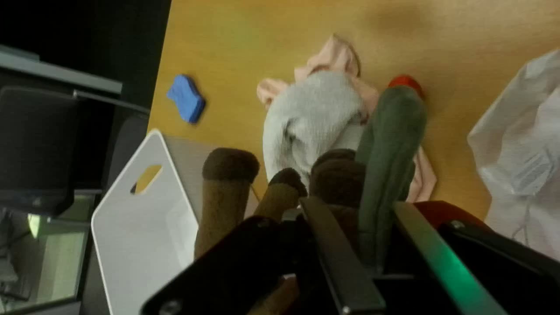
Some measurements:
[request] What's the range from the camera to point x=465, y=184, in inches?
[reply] 15.2
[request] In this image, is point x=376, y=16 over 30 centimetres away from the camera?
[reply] Yes
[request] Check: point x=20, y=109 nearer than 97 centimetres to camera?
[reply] No
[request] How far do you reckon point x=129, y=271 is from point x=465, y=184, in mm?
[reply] 574
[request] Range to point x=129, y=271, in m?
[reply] 0.596
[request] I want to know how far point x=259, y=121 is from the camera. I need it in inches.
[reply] 24.3
